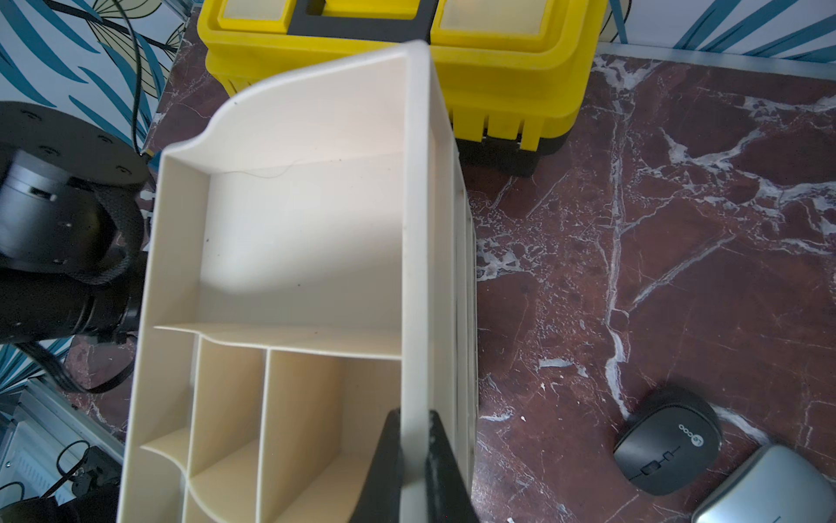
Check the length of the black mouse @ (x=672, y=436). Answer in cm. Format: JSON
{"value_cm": 9.9}
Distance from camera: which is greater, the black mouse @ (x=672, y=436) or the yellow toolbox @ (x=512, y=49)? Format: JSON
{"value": "black mouse"}
